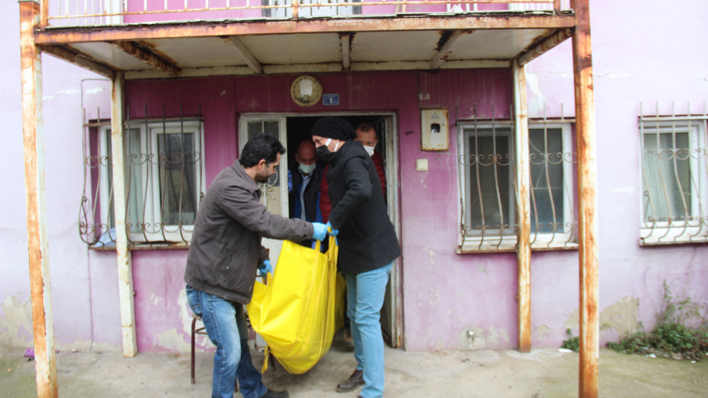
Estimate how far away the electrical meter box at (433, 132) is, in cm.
399.0
